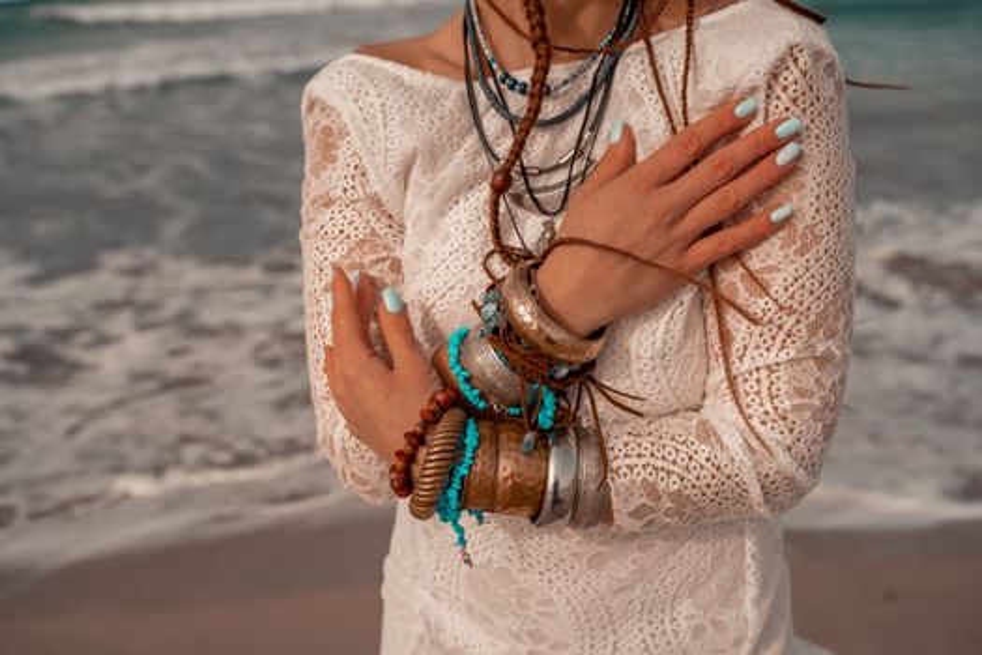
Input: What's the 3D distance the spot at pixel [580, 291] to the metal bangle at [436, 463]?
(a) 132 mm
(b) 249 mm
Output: a
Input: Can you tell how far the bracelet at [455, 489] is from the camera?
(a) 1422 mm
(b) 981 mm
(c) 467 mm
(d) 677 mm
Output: b
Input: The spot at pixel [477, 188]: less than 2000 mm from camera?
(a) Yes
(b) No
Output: a
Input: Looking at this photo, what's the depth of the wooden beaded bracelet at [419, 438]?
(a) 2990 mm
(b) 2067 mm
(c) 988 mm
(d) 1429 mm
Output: c
